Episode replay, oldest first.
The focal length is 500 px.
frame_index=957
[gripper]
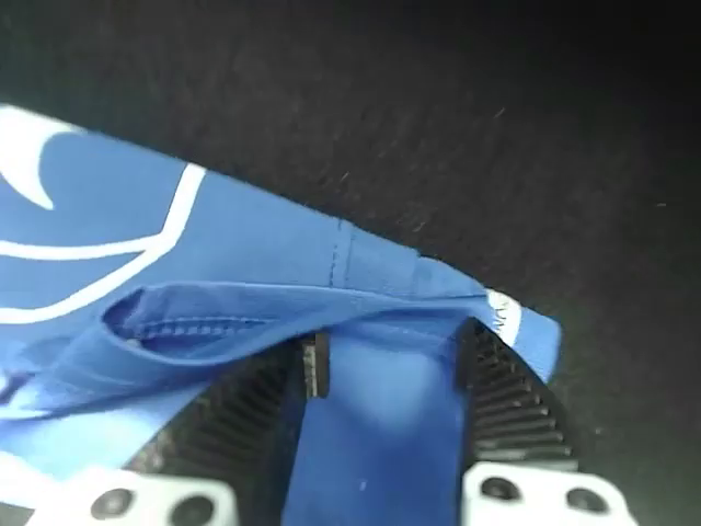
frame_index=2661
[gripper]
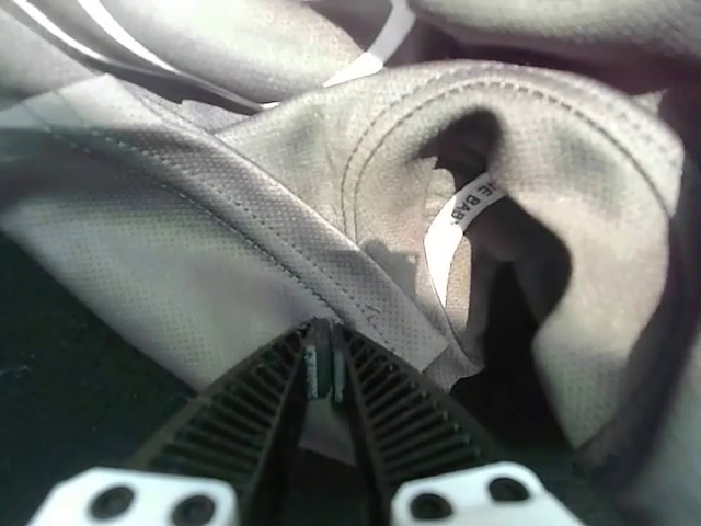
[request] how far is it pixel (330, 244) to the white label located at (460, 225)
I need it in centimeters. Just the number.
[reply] 3.4
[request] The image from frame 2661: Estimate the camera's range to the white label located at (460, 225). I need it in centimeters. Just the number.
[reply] 12.8
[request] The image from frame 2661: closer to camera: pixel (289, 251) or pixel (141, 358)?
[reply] pixel (289, 251)
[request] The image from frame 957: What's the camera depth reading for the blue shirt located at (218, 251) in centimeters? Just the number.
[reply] 14.6
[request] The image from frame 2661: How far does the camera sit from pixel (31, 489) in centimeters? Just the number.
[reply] 17.8
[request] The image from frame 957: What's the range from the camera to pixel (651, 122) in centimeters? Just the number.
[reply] 18.3
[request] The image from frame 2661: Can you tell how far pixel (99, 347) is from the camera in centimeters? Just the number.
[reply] 15.7
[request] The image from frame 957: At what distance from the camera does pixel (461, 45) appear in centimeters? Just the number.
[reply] 17.3
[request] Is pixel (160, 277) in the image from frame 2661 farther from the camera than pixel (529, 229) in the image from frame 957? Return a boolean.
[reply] false
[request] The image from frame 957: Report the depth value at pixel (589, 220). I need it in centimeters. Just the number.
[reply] 18.3
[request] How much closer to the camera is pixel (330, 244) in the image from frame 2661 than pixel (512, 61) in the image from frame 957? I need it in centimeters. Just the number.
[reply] 5.0
